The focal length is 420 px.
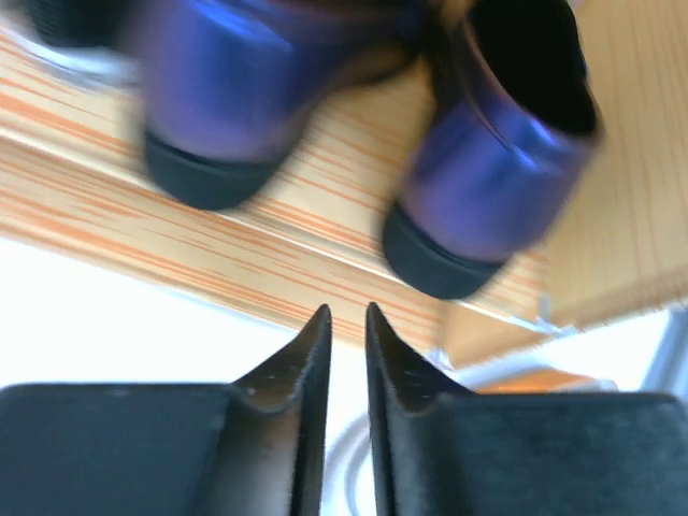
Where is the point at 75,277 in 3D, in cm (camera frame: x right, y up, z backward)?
(-20.4, -1.4, -31.1)

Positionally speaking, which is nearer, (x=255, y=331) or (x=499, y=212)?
(x=499, y=212)

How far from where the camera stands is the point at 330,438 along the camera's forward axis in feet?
1.077

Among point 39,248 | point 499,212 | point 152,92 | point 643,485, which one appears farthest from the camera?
point 39,248

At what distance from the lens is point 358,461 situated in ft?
1.007

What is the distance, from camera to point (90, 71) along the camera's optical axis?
199mm

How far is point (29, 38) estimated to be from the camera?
0.187 m

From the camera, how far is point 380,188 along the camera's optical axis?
0.804 feet

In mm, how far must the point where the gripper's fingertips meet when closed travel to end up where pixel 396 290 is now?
244

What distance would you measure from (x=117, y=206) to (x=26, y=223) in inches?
2.40

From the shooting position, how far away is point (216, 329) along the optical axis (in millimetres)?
332

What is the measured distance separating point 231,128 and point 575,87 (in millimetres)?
147

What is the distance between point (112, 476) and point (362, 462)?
0.307 metres

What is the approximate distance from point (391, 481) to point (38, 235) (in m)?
0.342

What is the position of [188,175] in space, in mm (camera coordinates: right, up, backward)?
(-69, 36, -180)

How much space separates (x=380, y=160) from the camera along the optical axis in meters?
0.253

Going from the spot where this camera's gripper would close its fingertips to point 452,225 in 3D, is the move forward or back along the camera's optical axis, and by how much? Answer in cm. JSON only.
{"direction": "forward", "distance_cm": 3.7}

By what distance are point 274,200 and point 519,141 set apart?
0.121 metres

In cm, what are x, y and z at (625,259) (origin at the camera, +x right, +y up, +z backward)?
(13.8, 0.0, -20.9)

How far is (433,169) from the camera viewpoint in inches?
7.19

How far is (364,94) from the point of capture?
0.268 metres

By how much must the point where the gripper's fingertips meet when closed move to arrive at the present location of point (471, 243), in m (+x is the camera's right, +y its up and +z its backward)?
(0.056, 0.026, -0.040)

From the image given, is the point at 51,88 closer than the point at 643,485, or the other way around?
the point at 643,485

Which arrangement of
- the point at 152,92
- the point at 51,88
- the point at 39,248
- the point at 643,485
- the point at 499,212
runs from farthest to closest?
the point at 39,248 → the point at 51,88 → the point at 499,212 → the point at 152,92 → the point at 643,485

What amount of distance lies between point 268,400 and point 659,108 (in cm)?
25.4

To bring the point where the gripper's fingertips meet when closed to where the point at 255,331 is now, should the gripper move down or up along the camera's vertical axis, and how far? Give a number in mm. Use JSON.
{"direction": "down", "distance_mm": 40}

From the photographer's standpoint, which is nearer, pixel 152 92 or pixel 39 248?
pixel 152 92
